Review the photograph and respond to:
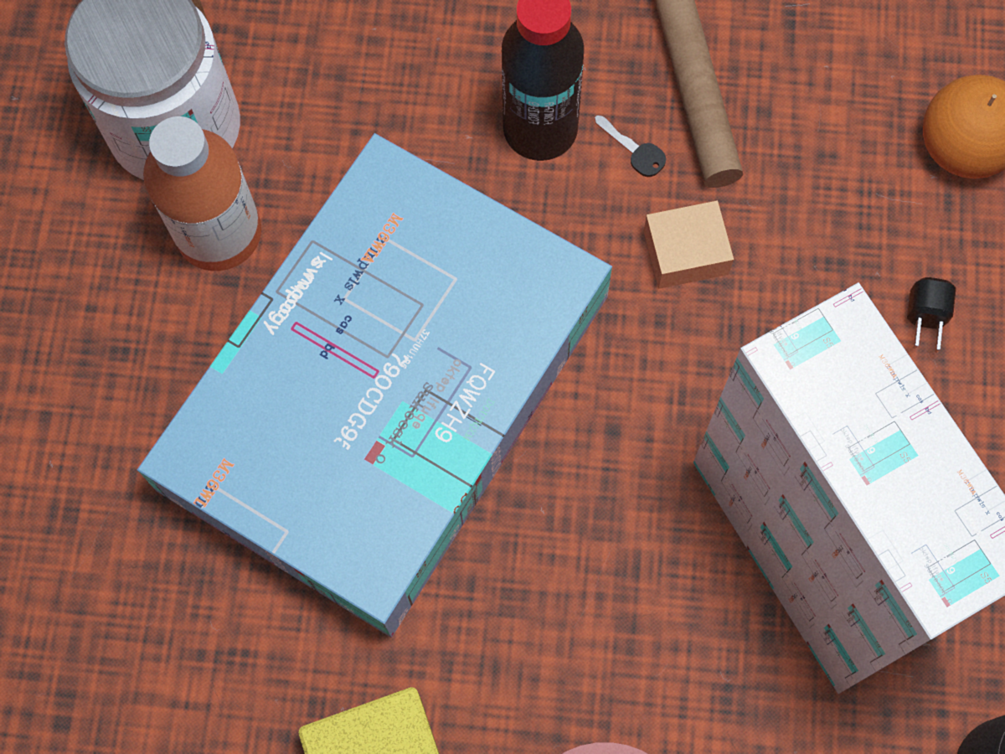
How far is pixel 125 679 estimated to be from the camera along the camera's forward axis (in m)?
0.887

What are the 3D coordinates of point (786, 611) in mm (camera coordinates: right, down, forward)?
(162, 134, 894)

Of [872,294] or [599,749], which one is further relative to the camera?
[872,294]

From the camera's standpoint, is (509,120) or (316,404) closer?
(316,404)

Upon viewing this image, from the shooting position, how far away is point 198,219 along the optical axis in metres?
0.890

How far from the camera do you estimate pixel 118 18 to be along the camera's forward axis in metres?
0.887

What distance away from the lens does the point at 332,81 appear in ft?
3.289

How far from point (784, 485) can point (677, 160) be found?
0.938ft

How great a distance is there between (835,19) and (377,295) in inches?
14.13

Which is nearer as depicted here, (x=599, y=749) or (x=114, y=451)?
(x=599, y=749)

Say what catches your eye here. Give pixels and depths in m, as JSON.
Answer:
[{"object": "bottle", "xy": [542, 80], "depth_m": 0.888}, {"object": "box", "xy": [853, 488], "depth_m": 0.702}]

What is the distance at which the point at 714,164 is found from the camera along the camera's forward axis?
955 mm

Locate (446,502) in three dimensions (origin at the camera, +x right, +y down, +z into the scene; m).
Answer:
(-0.031, 0.069, 0.864)

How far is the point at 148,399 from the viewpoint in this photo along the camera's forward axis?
0.938 meters

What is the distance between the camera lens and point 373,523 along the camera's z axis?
86.1cm

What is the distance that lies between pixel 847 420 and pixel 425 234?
0.994 feet

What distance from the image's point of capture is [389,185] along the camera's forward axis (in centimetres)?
92.3

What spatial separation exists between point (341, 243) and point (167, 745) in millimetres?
301
